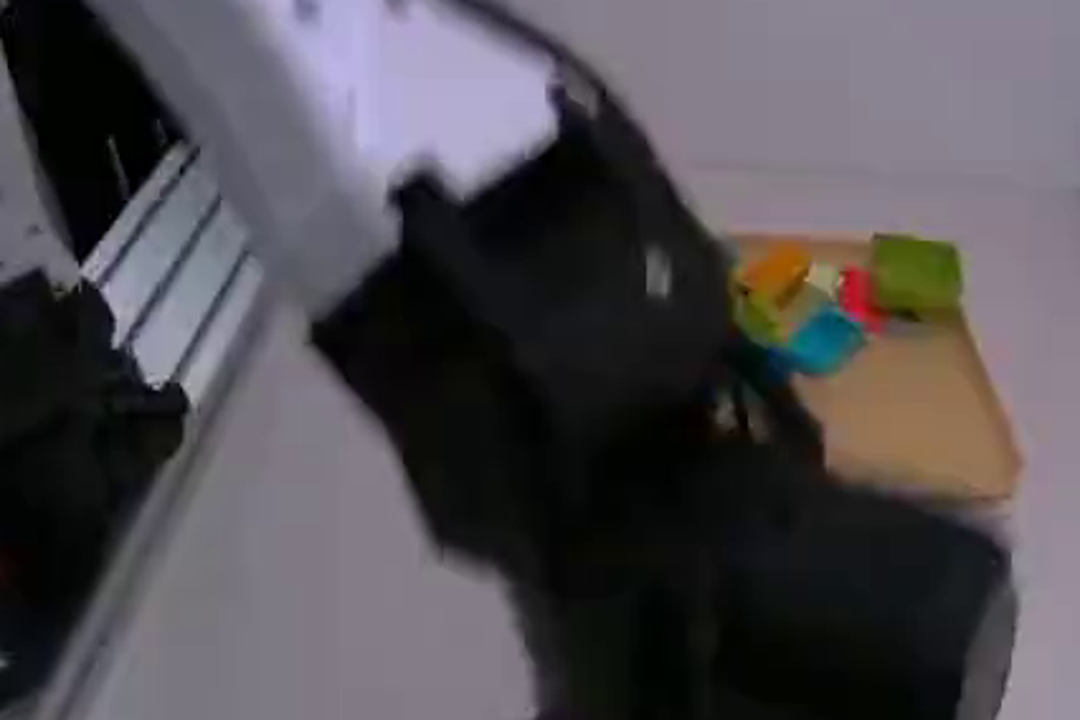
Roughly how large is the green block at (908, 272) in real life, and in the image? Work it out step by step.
True size ≈ 6.4 cm
Edge pixels: (873, 272), (962, 272)
Size in the image = 962 - 873 = 89 px
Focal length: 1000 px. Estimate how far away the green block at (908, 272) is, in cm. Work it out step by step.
Distance from the camera = focal length * true size / size in the image = 1000 * 6.4 / 89 = 71.9 cm
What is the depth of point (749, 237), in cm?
80.8
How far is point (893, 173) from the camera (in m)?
0.903
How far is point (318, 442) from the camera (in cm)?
61.0
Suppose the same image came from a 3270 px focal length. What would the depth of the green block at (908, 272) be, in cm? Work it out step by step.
Distance from the camera = focal length * true size / size in the image = 3270 * 6.4 / 89 = 235.1 cm
